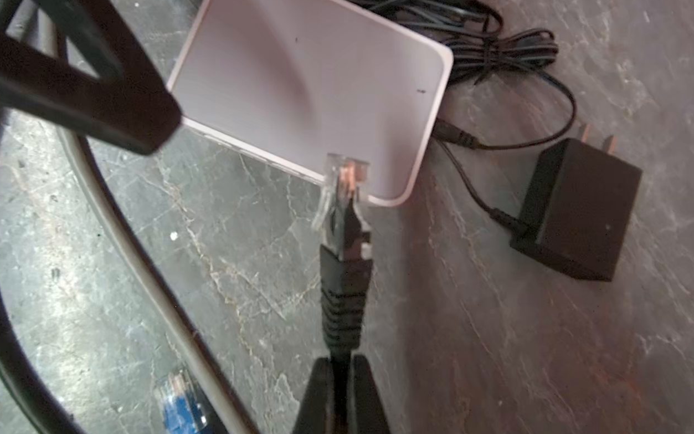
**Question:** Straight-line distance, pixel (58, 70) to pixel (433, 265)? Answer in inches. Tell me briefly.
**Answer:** Just about 6.0 in.

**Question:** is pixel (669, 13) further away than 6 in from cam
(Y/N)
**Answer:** Y.

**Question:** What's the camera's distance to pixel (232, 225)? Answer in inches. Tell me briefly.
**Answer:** Maybe 6.3 in.

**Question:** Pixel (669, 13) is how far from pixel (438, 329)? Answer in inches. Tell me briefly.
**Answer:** The distance is about 8.5 in.

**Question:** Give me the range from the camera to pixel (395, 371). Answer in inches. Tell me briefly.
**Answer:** About 6.7 in.

